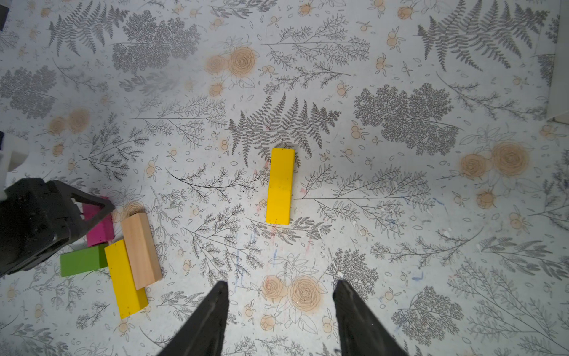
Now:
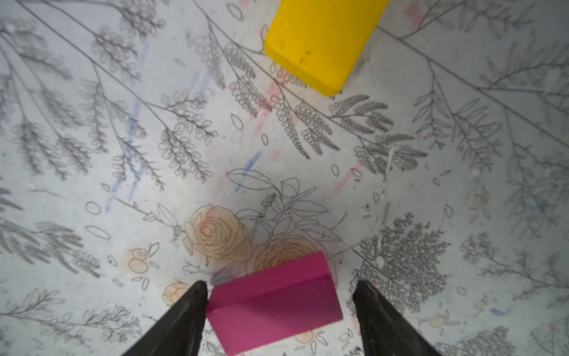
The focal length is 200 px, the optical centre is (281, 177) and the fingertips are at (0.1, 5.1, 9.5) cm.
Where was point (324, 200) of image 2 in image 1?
[304, 257]
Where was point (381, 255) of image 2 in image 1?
[339, 271]
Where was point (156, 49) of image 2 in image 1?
[239, 233]
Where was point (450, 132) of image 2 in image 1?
[334, 214]
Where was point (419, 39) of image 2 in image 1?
[308, 195]
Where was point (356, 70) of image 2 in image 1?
[294, 212]
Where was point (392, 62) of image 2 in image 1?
[303, 205]
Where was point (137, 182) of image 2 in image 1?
[242, 277]
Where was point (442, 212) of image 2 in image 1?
[352, 242]
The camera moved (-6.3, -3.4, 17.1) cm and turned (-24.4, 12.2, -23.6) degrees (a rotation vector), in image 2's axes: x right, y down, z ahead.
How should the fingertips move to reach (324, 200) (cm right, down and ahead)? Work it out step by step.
Match in image 1: (304, 257)
Lens distortion: small
With the camera's turn undone = (304, 257) rotated by (24.4, -12.2, 23.6) degrees = (247, 164)
Shift in x = 247 - 324 = -77 px
Pixels from centre = 247 - 281 = -34 px
Depth = (focal length * move right - pixels from centre * move ahead) / shift = (200 * (-6.3) - (-34) * 17.1) / (-77) = (-1260 - (-581.4)) / (-77) = -678.6 / (-77) = 8.8 cm
Right of the camera = (x - centre x) * depth / focal length = (324 - 281) * 8.8 / 200 = 1.9 cm
Down from the camera = (y - centre y) * depth / focal length = (200 - 177) * 8.8 / 200 = 1.0 cm
Offset = (right, down, depth) - fingertips = (1.9, 1.0, 8.8) - (0.1, 5.1, 9.5) = (1.8, -4.1, -0.7) cm
Between the fingers? no
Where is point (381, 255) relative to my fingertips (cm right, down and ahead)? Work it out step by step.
Match in image 1: (339, 271)
Lens distortion: small
With the camera's turn undone = (339, 271) rotated by (24.4, -12.2, 23.6) degrees = (271, 186)
Shift in x = 271 - 381 = -110 px
Pixels from centre = 271 - 281 = -10 px
Depth = (focal length * move right - pixels from centre * move ahead) / shift = (200 * (-6.3) - (-10) * 17.1) / (-110) = (-1260 - (-171)) / (-110) = -1089 / (-110) = 9.9 cm
Right of the camera ~ 5.0 cm
Down from the camera ~ 3.6 cm
Offset = (right, down, depth) - fingertips = (5.0, 3.6, 9.9) - (0.1, 5.1, 9.5) = (4.9, -1.5, 0.4) cm
Between the fingers? maybe
